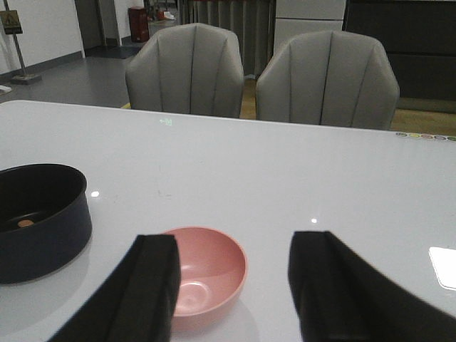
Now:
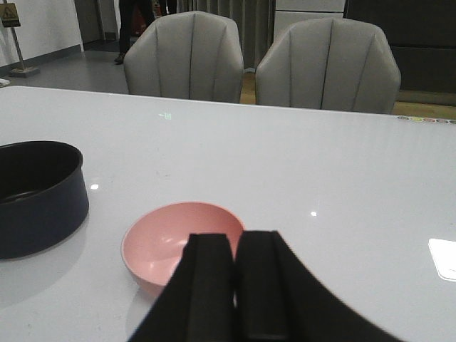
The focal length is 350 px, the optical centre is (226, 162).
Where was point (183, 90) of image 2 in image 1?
[184, 102]
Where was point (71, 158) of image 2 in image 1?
[74, 182]
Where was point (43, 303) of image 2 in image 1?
[47, 331]
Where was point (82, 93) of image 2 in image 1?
[84, 108]
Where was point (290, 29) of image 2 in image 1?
[290, 42]
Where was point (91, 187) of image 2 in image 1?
[93, 208]
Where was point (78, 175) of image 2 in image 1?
[82, 200]
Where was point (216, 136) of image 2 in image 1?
[216, 153]
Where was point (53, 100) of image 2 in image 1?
[56, 115]
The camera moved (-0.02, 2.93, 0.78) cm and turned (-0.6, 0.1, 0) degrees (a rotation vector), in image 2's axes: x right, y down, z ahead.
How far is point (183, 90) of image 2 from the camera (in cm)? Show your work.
Same point in image 1: (184, 102)
Lens distortion: small
Without the rotation = (184, 102) rotated by (0.6, -0.1, 0) degrees = (183, 98)
Parallax in y = 98 - 90 = 8 px, too small to triangulate
Depth ≈ 141.9 cm
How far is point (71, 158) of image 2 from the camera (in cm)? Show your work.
Same point in image 1: (74, 182)
Lens distortion: small
Without the rotation = (74, 182) rotated by (0.6, -0.1, 0) degrees = (73, 178)
Parallax in y = 178 - 158 = 20 px
Pixels from centre = 178 - 162 = 16 px
Depth = (focal length * move down - pixels from centre * move ahead) / parallax = (350 * 2.93 - 16 * 0.78) / 20 = (1025.5 - 12.48) / 20 = 1013.02 / 20 = 50.7 cm
